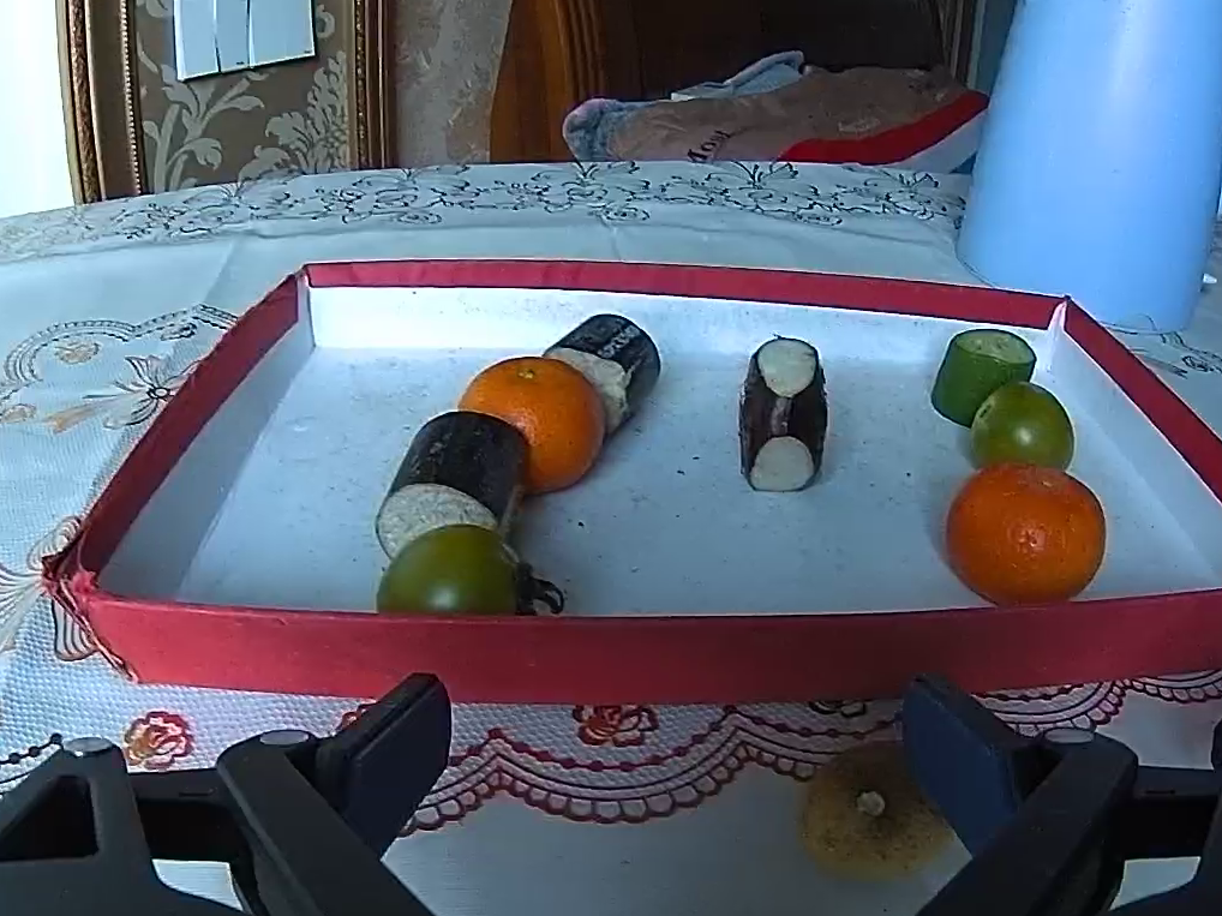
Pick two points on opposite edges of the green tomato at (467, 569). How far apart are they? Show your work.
Actual size ≈ 2.8 cm
Edge pixels: (387, 569), (516, 569)
Apparent size = 516 - 387 = 129 px
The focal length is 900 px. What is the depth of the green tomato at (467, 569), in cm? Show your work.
Depth = focal length * actual size / apparent size = 900 * 2.8 / 129 = 19.5 cm
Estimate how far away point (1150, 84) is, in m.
0.384
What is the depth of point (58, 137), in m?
0.670
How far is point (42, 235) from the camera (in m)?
0.474
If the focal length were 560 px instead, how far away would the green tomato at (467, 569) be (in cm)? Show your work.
Depth = focal length * actual size / apparent size = 560 * 2.8 / 129 = 12.2 cm
